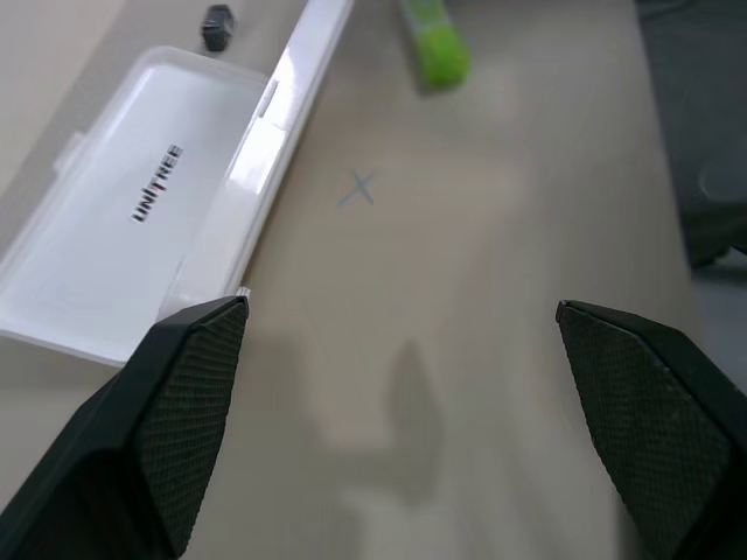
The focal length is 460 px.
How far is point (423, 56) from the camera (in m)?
0.272
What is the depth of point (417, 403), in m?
0.187
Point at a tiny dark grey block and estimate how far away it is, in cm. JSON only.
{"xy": [218, 26], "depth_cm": 26.9}
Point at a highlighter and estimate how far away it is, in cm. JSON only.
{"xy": [434, 48], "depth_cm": 26.7}
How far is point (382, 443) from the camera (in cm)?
18.2
